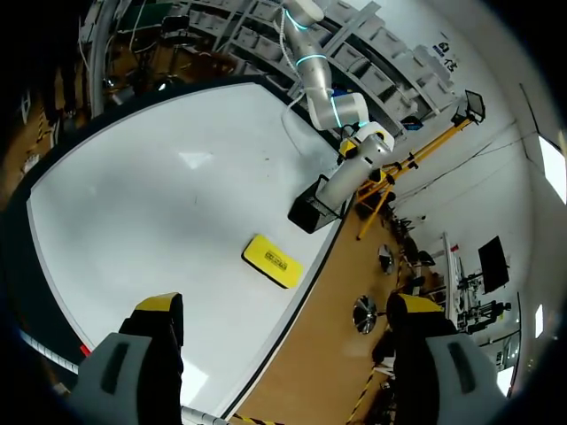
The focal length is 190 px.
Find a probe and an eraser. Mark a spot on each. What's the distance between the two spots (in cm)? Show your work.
Probe: pixel (353, 173), depth: about 29.2 cm
Eraser: pixel (272, 260), depth: about 32.3 cm
Difference in the image plane: about 20.2 cm
Depth difference = 32.3 - 29.2 = 3.1 cm
Straight-line distance = sqrt(difference in the image plane^2 + depth difference^2) = sqrt(20.2^2 + 3.1^2) = 20.4 cm
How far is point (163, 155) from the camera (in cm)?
30.8
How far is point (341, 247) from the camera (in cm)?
165.5
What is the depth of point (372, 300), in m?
1.55
